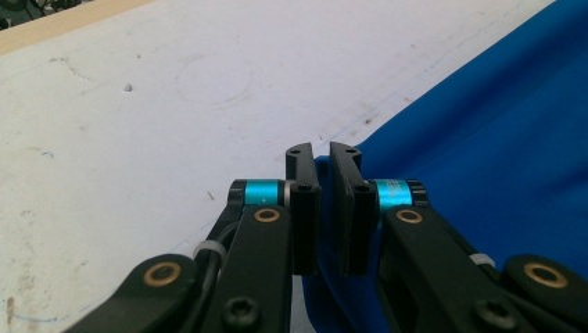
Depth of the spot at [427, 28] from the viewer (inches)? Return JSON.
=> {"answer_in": 8.8}
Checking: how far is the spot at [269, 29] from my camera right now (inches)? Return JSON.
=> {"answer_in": 8.9}
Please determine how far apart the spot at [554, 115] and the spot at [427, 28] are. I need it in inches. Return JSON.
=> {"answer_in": 4.1}
